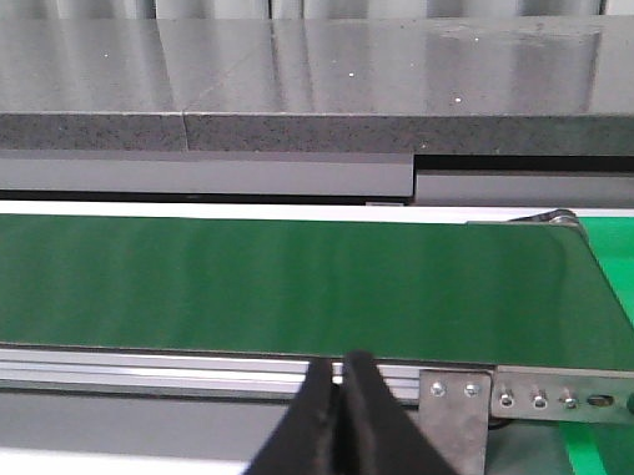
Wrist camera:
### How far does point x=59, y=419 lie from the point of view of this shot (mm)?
368 mm

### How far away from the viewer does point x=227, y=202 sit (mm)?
645 mm

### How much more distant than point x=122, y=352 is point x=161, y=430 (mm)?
47 mm

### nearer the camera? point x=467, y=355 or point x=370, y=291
point x=467, y=355

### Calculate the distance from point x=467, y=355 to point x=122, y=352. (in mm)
169 mm

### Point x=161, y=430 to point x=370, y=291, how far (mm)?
144 mm

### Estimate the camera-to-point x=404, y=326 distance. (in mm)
317 mm

